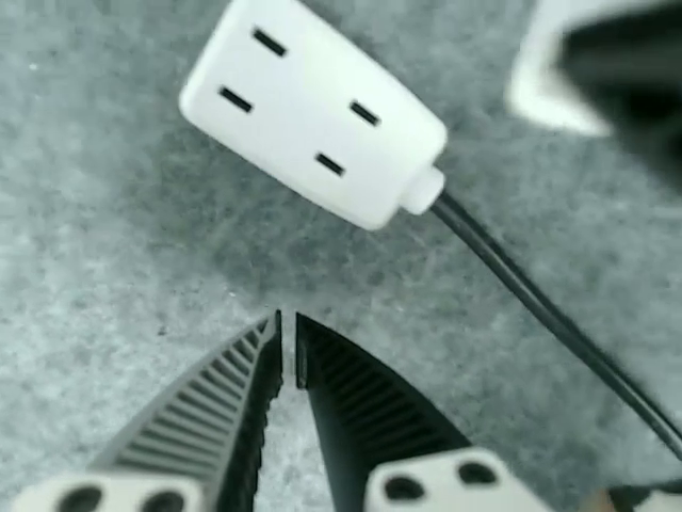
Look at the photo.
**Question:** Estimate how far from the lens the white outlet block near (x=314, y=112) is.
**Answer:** about 9.5 cm

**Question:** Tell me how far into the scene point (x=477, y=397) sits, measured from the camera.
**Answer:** about 13.8 cm

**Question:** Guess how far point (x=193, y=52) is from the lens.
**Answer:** about 9.8 cm

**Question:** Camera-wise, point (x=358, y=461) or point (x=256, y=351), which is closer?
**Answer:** point (x=358, y=461)

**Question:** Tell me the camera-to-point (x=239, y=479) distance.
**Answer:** about 8.0 cm

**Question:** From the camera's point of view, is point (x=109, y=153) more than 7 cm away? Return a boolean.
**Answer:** true

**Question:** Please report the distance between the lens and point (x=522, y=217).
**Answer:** about 11.4 cm

